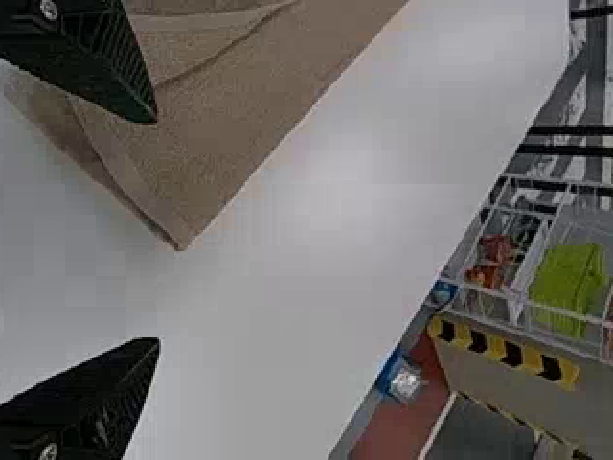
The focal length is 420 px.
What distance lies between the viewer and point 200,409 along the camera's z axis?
1.262ft

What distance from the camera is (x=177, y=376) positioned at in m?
0.36

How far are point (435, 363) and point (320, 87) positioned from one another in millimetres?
2605

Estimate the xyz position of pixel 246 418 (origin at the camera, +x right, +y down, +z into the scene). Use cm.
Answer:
(-6.1, 19.3, 42.7)

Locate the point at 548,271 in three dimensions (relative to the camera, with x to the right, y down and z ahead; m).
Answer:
(0.979, 0.166, 1.632)

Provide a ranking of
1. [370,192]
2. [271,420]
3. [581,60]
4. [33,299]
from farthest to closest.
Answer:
[581,60] → [370,192] → [271,420] → [33,299]

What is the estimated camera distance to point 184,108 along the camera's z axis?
322 millimetres

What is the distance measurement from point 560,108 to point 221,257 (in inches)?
166.77

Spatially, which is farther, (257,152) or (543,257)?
(543,257)

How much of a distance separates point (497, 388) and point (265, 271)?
2562 millimetres

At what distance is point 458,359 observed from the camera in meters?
2.55

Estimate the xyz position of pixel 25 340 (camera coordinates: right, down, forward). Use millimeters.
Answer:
(-182, 72, 276)

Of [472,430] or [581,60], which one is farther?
[581,60]

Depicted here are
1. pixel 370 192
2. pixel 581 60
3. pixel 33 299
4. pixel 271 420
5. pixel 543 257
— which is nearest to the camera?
pixel 33 299

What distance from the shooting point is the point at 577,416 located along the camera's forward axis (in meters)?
2.14

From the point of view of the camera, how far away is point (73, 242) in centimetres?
28.6

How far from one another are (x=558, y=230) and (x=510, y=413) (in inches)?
50.07

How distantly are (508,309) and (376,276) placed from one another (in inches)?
73.19

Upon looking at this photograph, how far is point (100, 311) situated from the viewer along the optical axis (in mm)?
306

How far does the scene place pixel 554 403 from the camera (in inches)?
86.34

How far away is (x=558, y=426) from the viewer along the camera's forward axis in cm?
233.1

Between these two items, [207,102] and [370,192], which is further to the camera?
[370,192]

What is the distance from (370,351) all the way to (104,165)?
421mm
